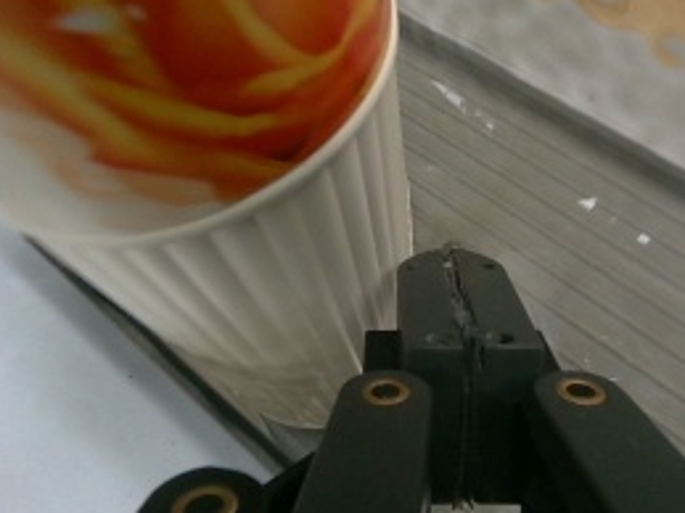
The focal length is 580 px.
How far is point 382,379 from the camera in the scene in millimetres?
74

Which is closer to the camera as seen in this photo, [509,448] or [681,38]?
[509,448]

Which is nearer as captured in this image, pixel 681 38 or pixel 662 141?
pixel 681 38

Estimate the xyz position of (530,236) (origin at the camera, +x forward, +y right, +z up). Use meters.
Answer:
(0.180, 0.061, 0.006)

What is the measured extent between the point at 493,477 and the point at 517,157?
13.9 centimetres

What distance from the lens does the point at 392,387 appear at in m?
0.074

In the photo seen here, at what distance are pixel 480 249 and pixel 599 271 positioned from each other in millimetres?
37

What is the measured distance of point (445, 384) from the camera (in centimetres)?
7.9

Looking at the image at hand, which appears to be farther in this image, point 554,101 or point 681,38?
point 554,101

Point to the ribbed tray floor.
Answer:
[654,315]

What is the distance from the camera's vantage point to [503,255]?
17.9 centimetres

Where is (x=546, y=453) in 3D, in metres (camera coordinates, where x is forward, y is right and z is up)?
(0.065, 0.024, -0.023)

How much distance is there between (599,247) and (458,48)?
95 millimetres

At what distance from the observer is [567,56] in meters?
0.187

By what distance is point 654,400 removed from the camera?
153mm

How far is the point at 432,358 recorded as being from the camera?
7.9 cm

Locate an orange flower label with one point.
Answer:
(165, 93)

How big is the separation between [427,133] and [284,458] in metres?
0.119

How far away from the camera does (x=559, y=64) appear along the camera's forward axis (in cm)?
19.2
